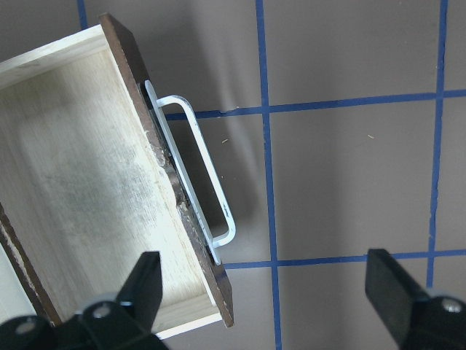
In the real world, the longest dimension of the handle at (214, 242) is about 16.2 cm.
The real-world width of the handle at (214, 242) is close to 3.4 cm.
The distance between the camera and the handle at (214, 242) comes out to 36.2 cm.
